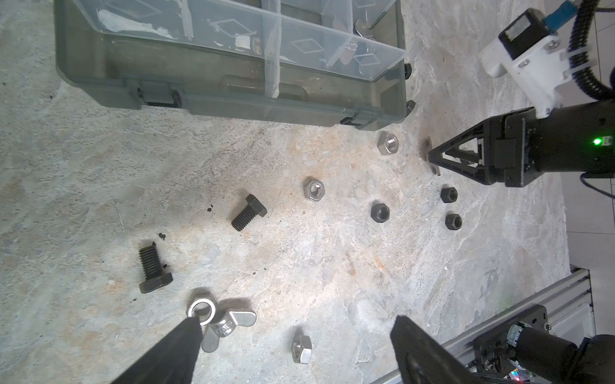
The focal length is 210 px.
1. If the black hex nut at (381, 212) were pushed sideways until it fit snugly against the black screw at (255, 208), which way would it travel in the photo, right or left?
Left
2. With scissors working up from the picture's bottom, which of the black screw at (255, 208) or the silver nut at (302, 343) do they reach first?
The silver nut
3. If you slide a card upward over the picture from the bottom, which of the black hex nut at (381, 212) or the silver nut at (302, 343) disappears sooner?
The silver nut
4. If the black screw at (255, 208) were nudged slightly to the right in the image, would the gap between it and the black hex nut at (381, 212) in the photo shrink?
Yes
